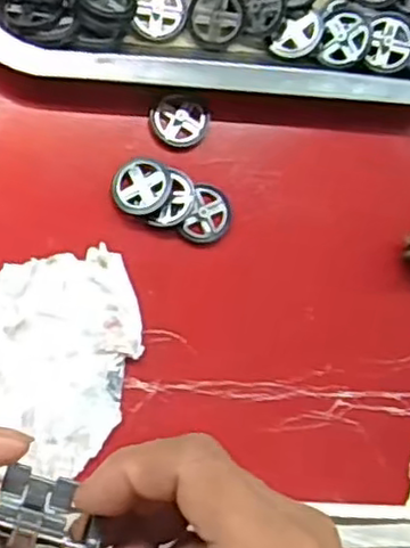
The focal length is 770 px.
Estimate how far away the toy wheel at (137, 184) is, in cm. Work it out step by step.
Opposite edges: (111, 188), (172, 188)
Real size ≈ 2.8 cm
Size in the image = 172 - 111 = 61 px
Distance from the camera = focal length · real size / size in the image = 770 · 2.8 / 61 = 35.3 cm
